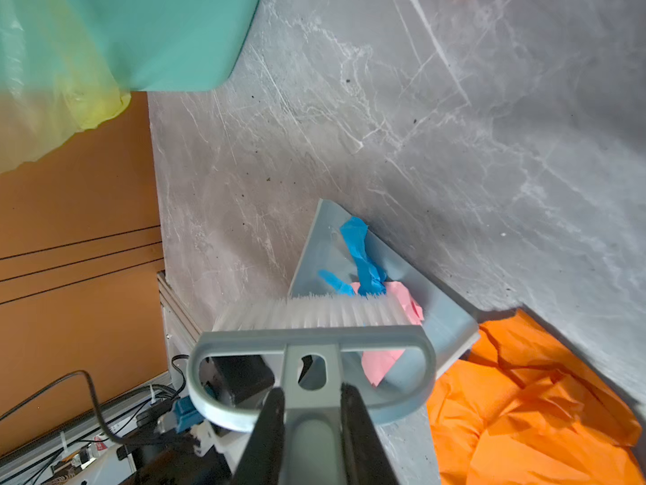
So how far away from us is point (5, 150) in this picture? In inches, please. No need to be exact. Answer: 6 in
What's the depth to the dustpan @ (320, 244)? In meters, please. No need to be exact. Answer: 0.26 m
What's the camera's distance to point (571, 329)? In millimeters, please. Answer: 147 mm
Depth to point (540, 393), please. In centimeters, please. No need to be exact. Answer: 15 cm
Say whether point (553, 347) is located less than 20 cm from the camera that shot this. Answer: yes
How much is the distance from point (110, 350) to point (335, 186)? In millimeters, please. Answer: 668 mm
